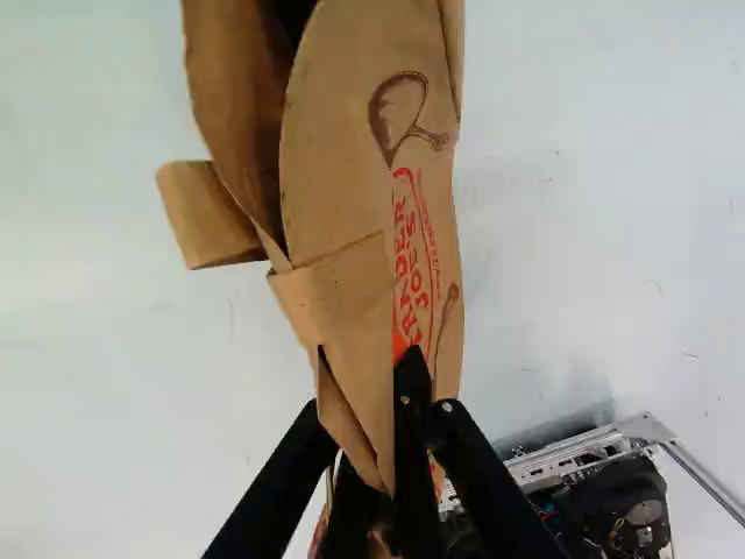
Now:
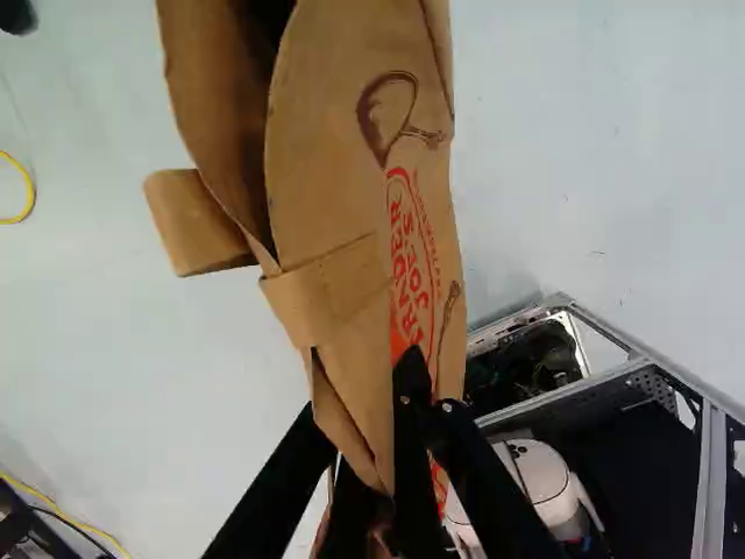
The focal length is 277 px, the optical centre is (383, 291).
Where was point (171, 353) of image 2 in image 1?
[125, 449]
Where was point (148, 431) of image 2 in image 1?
[101, 528]
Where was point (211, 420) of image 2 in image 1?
[175, 525]
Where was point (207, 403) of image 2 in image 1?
[171, 507]
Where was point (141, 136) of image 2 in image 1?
[82, 182]
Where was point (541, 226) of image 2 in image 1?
[624, 322]
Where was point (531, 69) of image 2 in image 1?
[635, 120]
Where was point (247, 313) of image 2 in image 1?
[222, 410]
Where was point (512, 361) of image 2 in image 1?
[584, 512]
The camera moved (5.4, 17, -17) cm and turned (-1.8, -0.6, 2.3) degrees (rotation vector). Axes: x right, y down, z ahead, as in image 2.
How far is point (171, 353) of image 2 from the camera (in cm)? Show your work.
Same point in image 1: (125, 449)
Lens distortion: too large to triangulate
Depth by eye ≈ 76.7 cm
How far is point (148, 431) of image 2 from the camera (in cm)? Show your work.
Same point in image 1: (101, 528)
Lens distortion: too large to triangulate
Depth by eye ≈ 86.6 cm
